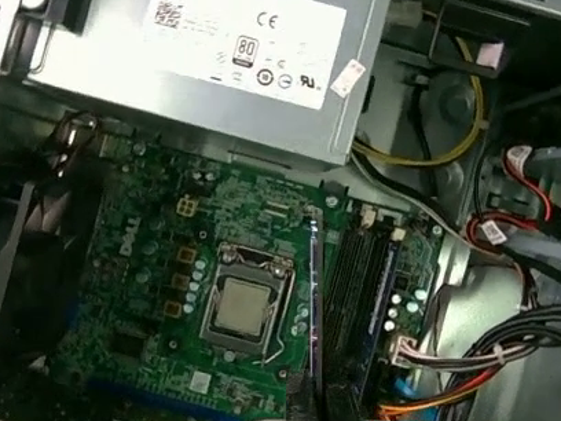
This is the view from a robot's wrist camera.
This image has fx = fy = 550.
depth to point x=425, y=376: 0.367 meters
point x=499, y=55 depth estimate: 0.221 meters
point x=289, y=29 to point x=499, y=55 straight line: 0.087 meters
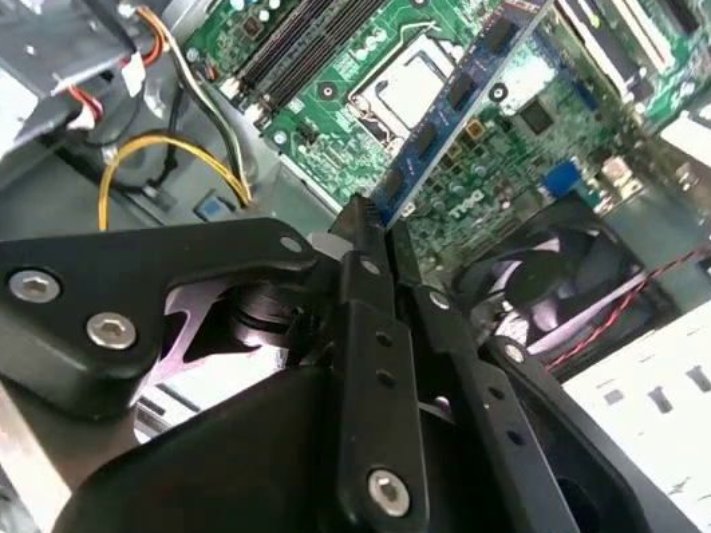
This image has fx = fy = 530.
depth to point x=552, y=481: 0.081 meters
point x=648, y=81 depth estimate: 0.331 meters
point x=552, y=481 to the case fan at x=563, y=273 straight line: 0.211 meters
